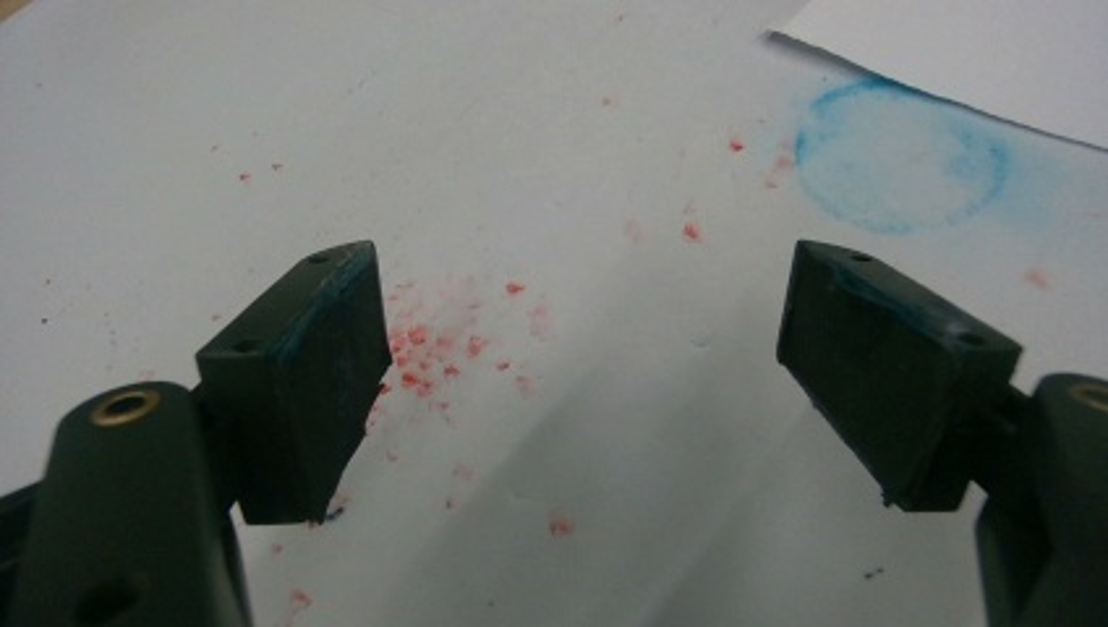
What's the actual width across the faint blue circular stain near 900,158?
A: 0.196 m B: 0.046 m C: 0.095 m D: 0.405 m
B: 0.046 m
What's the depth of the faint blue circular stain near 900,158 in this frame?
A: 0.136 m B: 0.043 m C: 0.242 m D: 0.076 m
A: 0.136 m
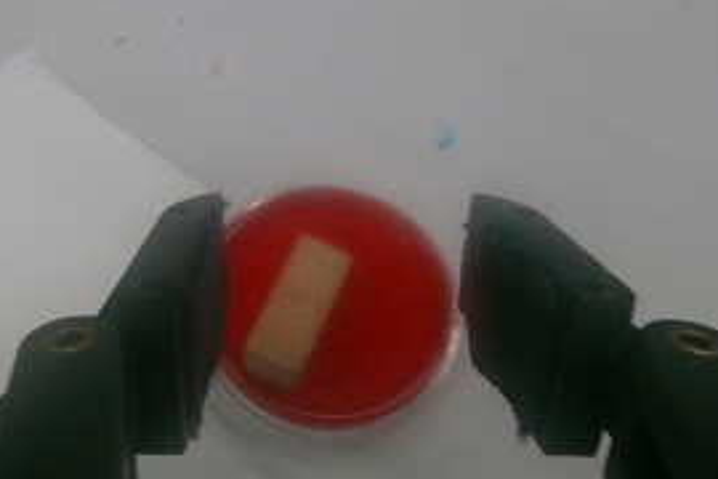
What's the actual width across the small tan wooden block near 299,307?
0.016 m
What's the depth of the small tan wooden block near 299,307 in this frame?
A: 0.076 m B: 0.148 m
B: 0.148 m
